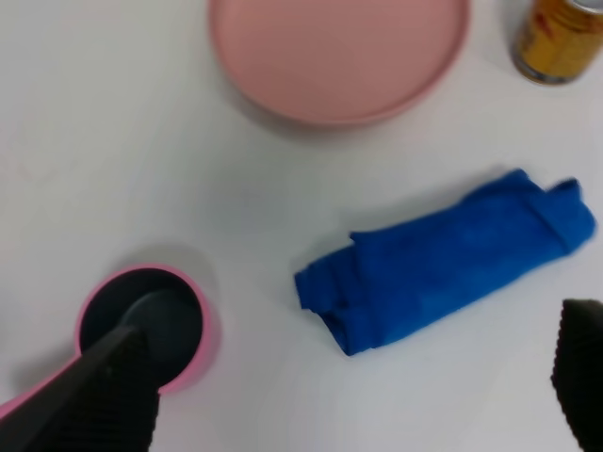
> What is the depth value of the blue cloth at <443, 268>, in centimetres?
~36.5 cm.
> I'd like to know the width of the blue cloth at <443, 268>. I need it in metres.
~0.065 m.
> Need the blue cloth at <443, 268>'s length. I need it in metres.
~0.189 m.
